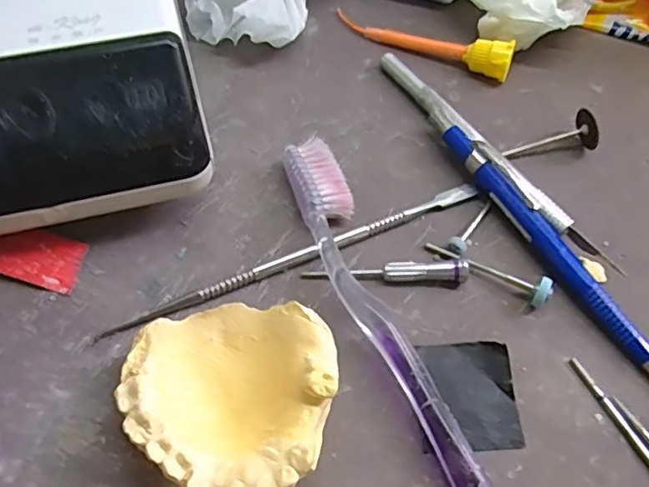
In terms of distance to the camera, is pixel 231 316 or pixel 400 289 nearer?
pixel 231 316

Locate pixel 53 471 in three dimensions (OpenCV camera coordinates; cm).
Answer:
(-8.2, 6.9, 17.3)

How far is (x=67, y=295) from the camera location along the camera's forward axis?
20.4 centimetres

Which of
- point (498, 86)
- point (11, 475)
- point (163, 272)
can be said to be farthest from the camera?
point (498, 86)

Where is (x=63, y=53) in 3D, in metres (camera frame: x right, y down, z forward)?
(-0.079, -0.057, 0.173)

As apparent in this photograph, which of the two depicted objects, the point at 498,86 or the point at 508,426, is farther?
the point at 498,86

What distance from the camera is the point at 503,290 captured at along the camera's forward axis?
0.697 ft

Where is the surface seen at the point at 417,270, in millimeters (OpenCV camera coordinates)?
(33, 10, 209)

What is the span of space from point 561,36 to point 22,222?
25.6cm

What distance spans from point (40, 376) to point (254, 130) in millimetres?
127

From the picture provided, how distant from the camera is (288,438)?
0.539ft

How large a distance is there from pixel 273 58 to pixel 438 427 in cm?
18.3

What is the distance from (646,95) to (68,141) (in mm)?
247

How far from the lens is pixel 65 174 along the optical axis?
0.182m

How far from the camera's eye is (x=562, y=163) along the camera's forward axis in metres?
0.245

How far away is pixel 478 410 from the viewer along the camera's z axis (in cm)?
18.7

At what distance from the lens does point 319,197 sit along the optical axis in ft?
0.707

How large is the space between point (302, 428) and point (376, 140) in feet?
0.430

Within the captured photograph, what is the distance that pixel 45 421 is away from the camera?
0.594 ft

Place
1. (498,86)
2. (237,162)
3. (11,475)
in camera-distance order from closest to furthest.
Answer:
(11,475)
(237,162)
(498,86)

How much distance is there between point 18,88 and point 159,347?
0.090m

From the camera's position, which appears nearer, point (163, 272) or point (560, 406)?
point (560, 406)

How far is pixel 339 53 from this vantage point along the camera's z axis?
0.278 meters
